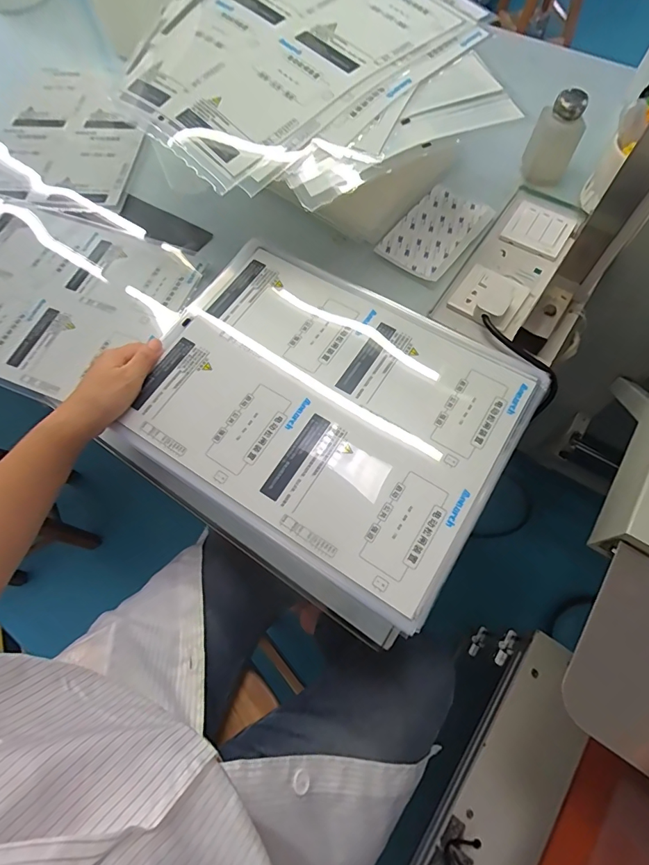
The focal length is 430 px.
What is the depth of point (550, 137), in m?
0.589
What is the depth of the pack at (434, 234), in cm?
62.4
